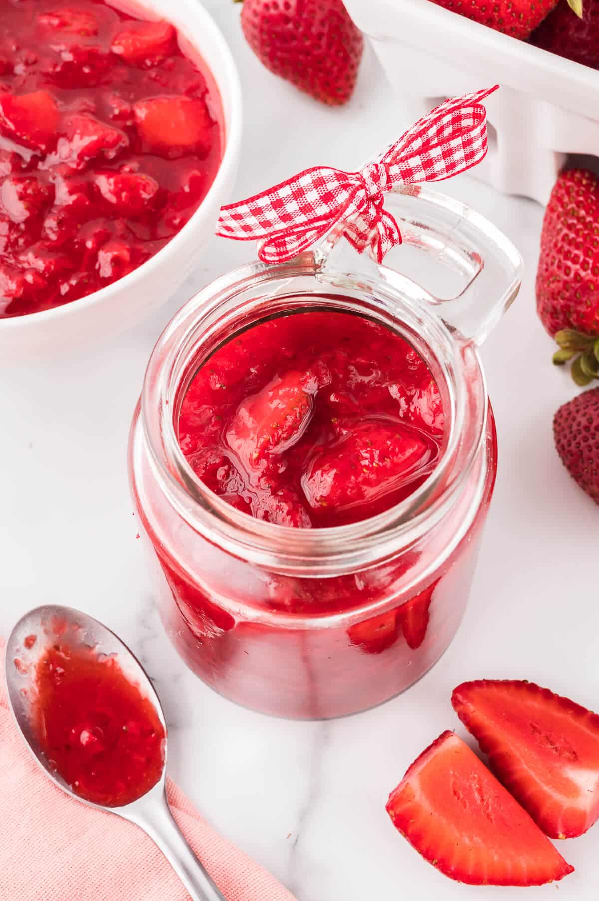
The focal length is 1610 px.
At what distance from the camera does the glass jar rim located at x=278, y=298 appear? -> ~0.362 meters
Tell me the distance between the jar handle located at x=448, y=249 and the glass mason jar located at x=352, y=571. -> ~0.081 meters
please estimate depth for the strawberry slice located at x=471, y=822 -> ~0.374 meters
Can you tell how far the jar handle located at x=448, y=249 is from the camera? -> ~0.362 meters
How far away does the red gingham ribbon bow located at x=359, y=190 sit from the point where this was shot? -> ~0.346 meters
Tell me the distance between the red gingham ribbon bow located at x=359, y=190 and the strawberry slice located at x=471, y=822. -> ~0.148 meters
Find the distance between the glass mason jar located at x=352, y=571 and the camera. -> ~0.326 meters
